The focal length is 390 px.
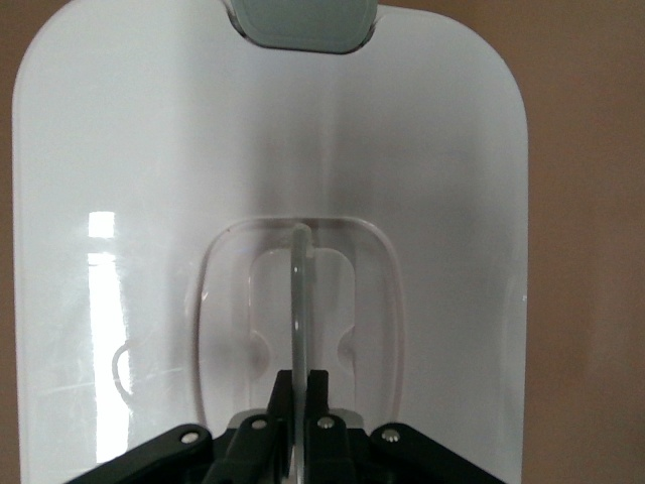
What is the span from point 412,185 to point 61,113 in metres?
0.170

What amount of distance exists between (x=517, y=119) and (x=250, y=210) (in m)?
0.159

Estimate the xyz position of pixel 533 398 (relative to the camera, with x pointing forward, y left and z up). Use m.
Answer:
(0.385, -0.207, -0.151)

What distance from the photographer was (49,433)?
17.4 centimetres

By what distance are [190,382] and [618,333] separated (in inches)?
16.83

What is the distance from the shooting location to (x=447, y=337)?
0.213 m

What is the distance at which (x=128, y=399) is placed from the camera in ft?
0.596

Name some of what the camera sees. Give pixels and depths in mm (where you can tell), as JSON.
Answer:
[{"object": "grey clip", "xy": [303, 20], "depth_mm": 196}, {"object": "lid", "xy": [132, 151], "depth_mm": 182}, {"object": "thin clear handle", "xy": [299, 292]}]

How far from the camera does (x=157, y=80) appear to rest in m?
0.183

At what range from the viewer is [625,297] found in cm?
40.0

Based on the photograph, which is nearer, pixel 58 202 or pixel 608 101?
pixel 58 202

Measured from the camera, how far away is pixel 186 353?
0.188m

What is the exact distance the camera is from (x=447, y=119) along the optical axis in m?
0.212

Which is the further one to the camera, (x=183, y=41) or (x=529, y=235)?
(x=529, y=235)

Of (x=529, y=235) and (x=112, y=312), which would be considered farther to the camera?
(x=529, y=235)

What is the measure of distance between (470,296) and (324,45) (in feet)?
0.506

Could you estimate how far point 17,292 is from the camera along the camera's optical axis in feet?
0.560

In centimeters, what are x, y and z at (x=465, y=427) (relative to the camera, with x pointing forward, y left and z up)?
(21.4, -7.7, -10.0)
